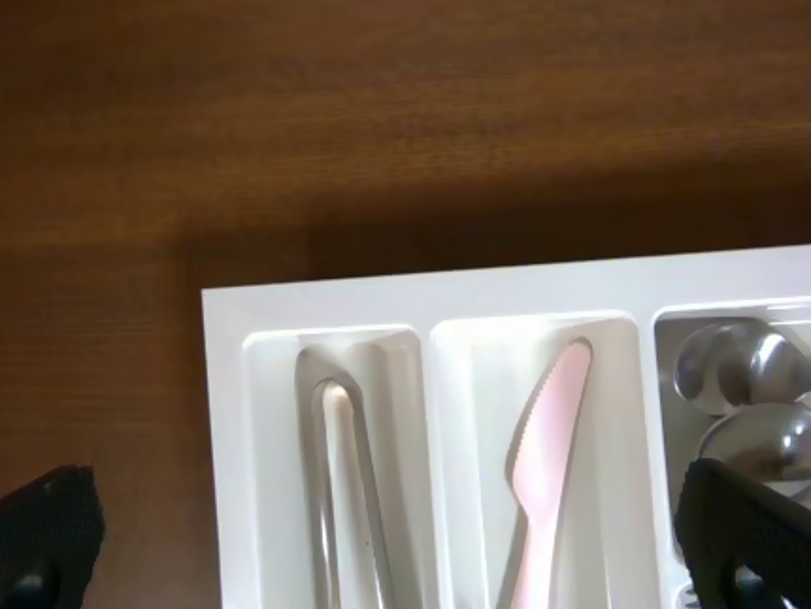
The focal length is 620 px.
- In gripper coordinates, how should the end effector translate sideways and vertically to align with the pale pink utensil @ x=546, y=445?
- Right: 0.069 metres / down: 0.118 metres.
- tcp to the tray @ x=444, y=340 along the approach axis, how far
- 0.148 metres.
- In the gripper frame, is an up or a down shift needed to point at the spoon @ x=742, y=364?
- Down.
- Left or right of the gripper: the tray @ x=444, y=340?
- Right.
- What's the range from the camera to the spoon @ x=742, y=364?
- 0.255 metres.
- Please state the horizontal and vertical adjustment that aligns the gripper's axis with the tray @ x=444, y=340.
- Right: 0.021 metres / down: 0.064 metres.
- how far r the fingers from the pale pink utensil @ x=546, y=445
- 0.199 metres.
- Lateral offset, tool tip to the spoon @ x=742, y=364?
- Right: 0.147 metres.
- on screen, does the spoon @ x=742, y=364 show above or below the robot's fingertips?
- Above.
